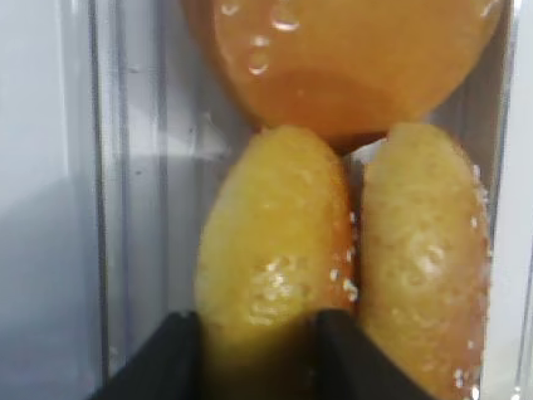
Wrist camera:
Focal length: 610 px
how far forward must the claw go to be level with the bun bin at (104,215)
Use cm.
6.4 centimeters
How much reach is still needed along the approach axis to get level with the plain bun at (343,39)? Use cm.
6.7 centimeters
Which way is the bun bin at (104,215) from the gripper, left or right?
left
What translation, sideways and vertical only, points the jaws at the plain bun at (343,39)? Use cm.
right 2.4 centimeters, up 5.9 centimeters
